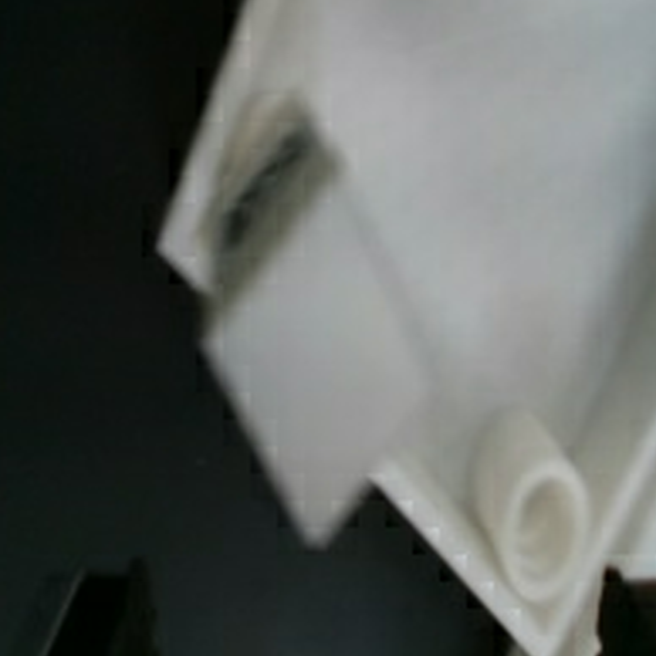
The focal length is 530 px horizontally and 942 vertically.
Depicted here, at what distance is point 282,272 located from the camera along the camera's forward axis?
0.09 metres

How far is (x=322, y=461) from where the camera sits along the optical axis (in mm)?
96

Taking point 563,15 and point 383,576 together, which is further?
point 383,576

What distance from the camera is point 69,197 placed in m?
0.17

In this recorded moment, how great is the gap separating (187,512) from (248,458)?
0.03 meters

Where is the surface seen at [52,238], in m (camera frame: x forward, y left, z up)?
(0.174, 0.089, 0.016)

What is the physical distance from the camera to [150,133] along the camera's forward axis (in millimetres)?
173

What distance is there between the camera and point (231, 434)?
0.20m

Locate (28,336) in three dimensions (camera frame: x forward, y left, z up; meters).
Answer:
(0.179, 0.099, -0.002)

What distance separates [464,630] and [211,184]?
158mm

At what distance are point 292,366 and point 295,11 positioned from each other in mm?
99

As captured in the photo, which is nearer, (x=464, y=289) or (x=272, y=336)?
(x=272, y=336)

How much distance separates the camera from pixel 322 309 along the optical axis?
0.301 feet

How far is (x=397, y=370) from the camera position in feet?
0.32

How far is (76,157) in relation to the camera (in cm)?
17.0

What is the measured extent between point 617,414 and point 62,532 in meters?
0.21

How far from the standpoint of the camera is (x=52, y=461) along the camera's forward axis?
189 millimetres

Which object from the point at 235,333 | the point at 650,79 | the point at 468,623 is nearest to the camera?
the point at 235,333

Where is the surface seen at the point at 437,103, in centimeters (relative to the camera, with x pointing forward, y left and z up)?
(18.4, -3.8, 4.4)

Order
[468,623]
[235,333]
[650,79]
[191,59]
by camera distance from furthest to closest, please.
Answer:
[468,623], [650,79], [191,59], [235,333]

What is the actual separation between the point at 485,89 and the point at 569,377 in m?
0.08

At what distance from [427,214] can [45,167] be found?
0.13m
